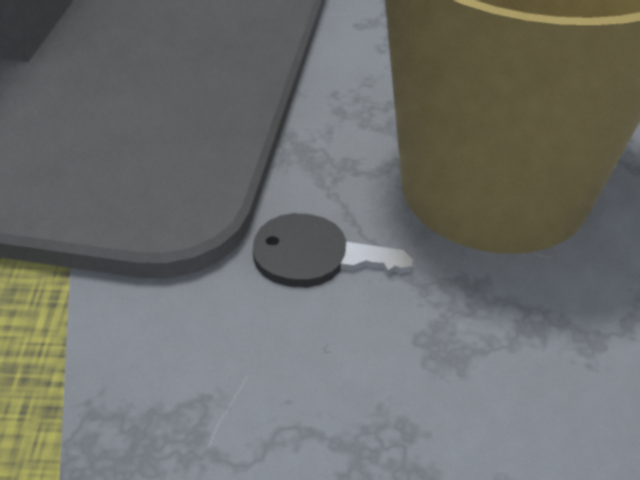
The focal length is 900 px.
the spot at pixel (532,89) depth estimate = 8.3 inches.
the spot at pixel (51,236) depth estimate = 9.8 inches.
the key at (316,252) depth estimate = 10.0 inches.
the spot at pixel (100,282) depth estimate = 9.8 inches.
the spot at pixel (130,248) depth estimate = 9.7 inches.
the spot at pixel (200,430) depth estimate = 8.5 inches.
